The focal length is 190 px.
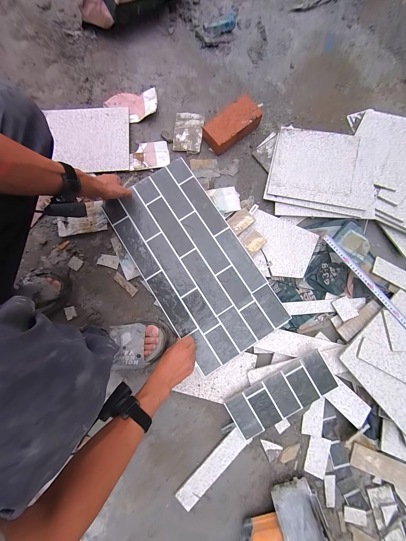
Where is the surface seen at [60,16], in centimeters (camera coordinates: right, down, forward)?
(-58.5, -104.5, 76.6)

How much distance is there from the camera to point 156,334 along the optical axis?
1.737 ft

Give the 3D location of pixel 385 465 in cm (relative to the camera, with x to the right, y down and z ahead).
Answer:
(48.6, 52.0, 49.7)

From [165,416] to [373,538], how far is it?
613 millimetres

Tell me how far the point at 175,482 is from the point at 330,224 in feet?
2.955

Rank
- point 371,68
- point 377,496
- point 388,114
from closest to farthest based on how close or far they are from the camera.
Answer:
point 377,496 → point 388,114 → point 371,68

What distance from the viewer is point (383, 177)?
609mm

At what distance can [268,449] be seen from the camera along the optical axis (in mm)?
528

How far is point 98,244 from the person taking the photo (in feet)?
1.976

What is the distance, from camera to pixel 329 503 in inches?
19.62

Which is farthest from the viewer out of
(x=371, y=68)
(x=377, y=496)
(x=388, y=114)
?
(x=371, y=68)

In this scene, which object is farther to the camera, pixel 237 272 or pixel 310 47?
pixel 310 47

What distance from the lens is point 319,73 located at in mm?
741

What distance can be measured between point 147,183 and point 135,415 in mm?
611

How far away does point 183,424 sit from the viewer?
1.796 feet

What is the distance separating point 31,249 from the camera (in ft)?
1.962

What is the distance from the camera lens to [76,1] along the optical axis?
0.791 meters

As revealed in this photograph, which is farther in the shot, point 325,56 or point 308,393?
point 325,56

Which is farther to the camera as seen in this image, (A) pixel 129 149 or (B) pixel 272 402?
(A) pixel 129 149

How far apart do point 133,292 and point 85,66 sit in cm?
91.2

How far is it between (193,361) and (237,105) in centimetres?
88.5

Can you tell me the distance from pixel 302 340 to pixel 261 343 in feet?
0.398

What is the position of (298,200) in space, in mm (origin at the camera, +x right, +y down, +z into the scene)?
(312, -228, 607)
